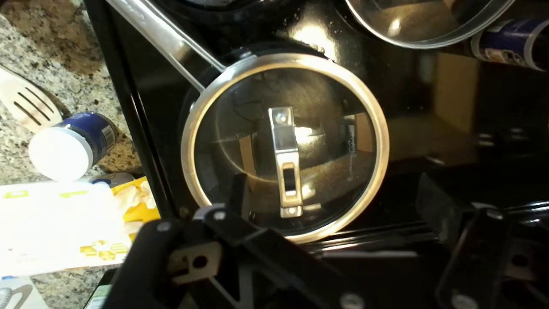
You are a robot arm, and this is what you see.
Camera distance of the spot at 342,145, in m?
I'd estimate 0.381 metres.
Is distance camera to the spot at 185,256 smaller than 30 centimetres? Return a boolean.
True
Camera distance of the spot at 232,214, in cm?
It's roughly 11.5 centimetres from the lens.
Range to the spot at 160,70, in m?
About 0.359 metres from the camera.
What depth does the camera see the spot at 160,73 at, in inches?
14.2 inches from the camera.
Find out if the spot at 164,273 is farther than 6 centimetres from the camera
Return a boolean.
True
